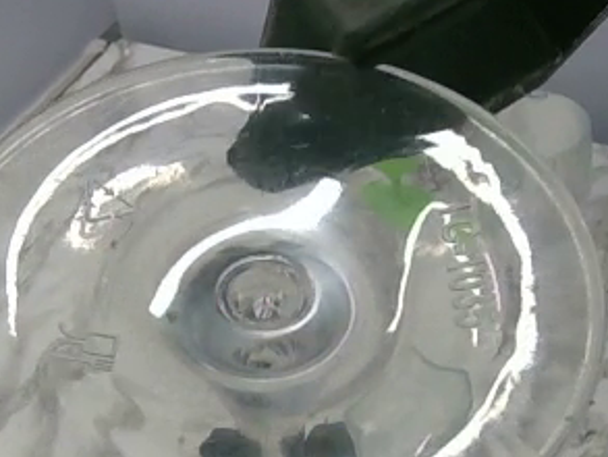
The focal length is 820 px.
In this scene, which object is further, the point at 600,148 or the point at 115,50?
the point at 115,50

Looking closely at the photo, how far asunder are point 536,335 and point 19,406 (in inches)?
2.23

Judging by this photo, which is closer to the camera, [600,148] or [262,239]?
[262,239]

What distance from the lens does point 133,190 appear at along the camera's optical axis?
104 mm

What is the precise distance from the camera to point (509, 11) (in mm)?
166

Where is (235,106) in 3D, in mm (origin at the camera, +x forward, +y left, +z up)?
(107, 9, 15)

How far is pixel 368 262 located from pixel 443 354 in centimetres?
1.5

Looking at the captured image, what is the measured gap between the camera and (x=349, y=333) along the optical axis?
0.09m

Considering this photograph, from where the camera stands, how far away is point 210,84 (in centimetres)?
10.8

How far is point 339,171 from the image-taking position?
4.10 inches

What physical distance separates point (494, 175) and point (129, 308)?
0.05 m

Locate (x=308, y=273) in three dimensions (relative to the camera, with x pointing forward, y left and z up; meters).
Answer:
(0.099, -0.001, -0.006)

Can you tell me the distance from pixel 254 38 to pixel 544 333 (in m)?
0.82

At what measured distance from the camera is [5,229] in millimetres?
97

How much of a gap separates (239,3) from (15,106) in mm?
248

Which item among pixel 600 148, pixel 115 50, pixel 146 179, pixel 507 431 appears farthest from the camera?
pixel 115 50

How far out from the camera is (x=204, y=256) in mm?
100

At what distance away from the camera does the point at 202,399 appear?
89 mm

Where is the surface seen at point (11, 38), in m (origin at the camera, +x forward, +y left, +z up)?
(0.821, 0.283, 0.181)

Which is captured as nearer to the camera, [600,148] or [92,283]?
[92,283]

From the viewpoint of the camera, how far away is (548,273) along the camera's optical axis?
0.09 m

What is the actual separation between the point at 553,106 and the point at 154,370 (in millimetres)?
430

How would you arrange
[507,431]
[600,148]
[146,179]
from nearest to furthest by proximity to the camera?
[507,431] < [146,179] < [600,148]
